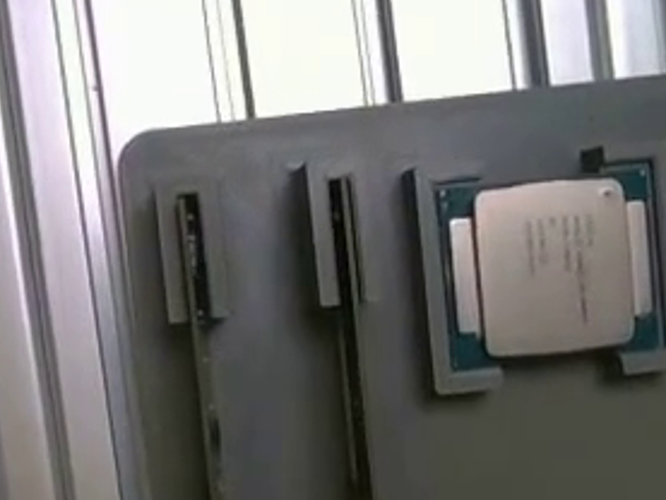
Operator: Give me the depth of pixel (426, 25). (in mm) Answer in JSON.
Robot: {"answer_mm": 266}
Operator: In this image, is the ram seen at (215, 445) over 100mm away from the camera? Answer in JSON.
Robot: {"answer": true}
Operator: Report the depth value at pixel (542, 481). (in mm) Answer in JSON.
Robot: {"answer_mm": 258}
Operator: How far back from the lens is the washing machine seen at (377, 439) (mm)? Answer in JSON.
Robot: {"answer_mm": null}
